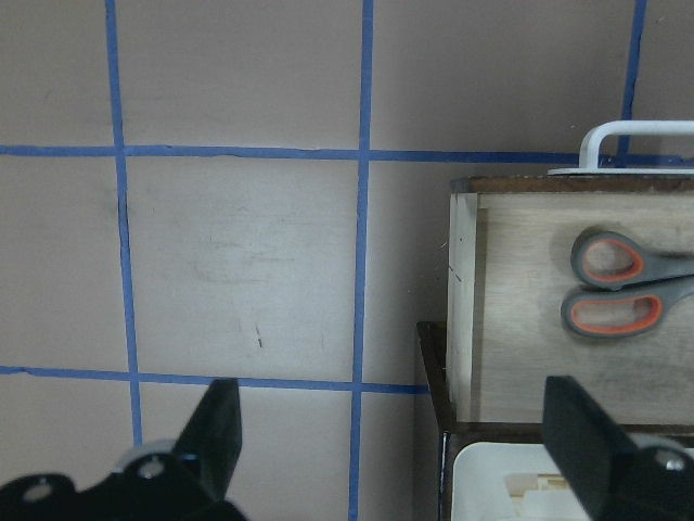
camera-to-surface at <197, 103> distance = 18.9 in
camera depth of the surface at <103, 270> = 20.3 in
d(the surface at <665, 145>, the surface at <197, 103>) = 17.2 in
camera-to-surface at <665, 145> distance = 18.3 in
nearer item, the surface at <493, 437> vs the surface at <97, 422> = the surface at <493, 437>
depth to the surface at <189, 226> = 19.8 in
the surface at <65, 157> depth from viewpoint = 19.6 in
